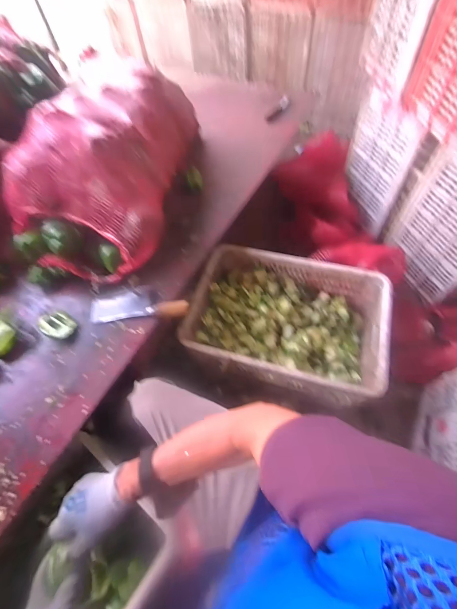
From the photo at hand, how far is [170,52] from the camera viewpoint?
2021mm

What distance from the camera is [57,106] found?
0.758m

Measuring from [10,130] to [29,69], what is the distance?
0.356 metres

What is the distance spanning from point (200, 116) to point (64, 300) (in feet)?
3.106

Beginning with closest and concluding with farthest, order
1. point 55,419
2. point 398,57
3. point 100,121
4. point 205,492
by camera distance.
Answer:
point 205,492
point 55,419
point 100,121
point 398,57

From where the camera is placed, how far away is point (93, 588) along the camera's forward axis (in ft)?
1.433

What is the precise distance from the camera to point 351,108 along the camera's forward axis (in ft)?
5.158

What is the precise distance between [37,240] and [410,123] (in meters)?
1.134

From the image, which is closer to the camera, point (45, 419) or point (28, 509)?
point (45, 419)

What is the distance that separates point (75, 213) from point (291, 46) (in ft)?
5.246

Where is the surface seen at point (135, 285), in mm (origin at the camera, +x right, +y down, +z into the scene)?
(-259, -53, 822)

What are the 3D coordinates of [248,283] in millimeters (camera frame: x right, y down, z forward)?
(66, -71, 978)

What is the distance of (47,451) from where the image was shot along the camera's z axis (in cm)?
63.0

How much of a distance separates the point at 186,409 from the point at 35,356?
17.36 inches

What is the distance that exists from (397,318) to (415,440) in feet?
1.339

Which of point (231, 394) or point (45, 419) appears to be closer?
point (45, 419)

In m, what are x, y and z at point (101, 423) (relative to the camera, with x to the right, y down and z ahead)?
(-0.446, 0.416, 1.033)

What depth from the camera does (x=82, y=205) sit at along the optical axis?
0.757 metres

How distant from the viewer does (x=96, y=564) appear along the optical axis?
1.454ft

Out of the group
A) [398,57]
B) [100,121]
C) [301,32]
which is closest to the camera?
[100,121]

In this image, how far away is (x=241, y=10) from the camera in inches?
63.32

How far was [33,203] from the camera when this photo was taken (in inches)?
29.85

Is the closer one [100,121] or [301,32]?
[100,121]
